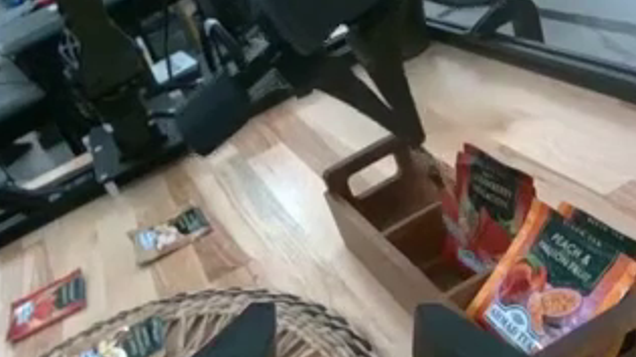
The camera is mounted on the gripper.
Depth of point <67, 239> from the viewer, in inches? Point <67, 239> sits 27.5 in from the camera.
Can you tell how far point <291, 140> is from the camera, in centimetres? The estimated depth of point <291, 140> from the camera is 70.9 cm.
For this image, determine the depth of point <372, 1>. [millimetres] From the lens, point <372, 1> is about 290 mm away.
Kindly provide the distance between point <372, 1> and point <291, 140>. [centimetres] A string stretched from point <372, 1> to point <291, 140> would measure 42.4 cm.
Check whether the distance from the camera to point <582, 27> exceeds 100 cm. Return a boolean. true
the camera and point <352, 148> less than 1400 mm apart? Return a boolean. true
